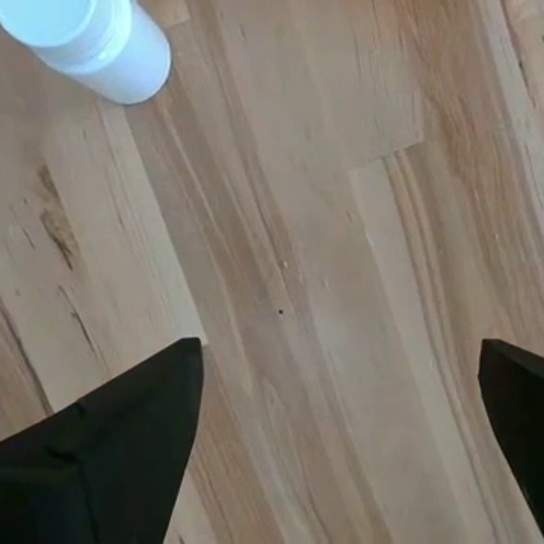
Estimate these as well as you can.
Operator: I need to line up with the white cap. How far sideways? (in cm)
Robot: 8.7 cm to the left
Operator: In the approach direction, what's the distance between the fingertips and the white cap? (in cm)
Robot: 7.7 cm
